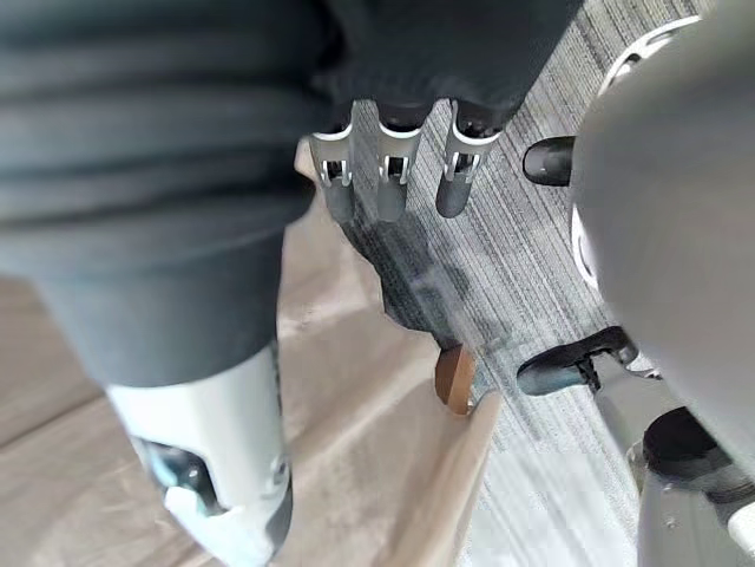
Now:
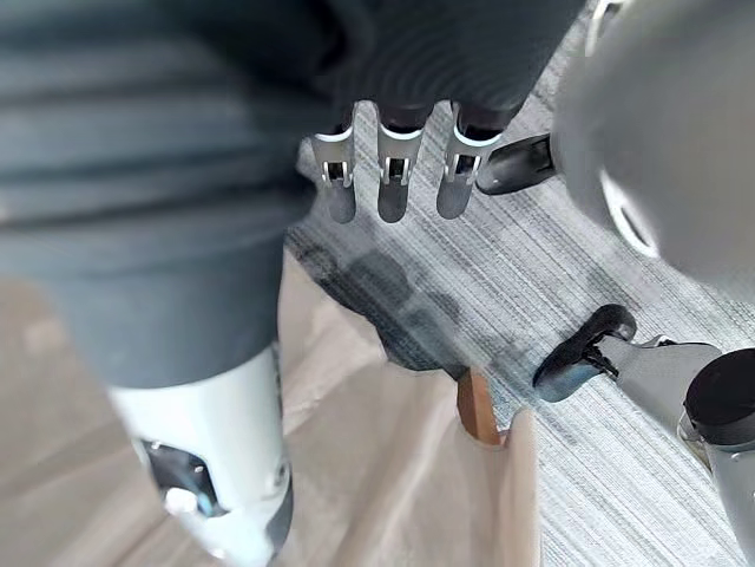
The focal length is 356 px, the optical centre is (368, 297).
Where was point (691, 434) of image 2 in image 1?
[639, 459]
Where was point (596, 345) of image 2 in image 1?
[592, 358]
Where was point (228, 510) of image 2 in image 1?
on the gripper
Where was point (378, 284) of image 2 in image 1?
[398, 241]
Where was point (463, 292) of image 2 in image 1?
[477, 271]
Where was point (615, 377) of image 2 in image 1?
[595, 391]
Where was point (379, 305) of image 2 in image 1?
[394, 263]
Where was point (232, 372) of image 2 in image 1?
on the gripper
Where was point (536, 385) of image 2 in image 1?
[519, 376]
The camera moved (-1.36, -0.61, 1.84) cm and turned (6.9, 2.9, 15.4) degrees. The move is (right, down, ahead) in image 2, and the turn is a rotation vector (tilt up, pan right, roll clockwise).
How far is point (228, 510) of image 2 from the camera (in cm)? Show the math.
Match in image 1: it moves with the camera, so can't triangulate
Estimated depth ≈ 6.6 cm
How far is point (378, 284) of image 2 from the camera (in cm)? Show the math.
Match in image 1: (398, 241)
Lens distortion: small
Without the rotation = (398, 241) rotated by (-6.9, -2.9, -15.4) degrees = (370, 280)
Shift in x = 370 − 378 = -8 px, too small to triangulate
Estimated depth ≈ 63.7 cm
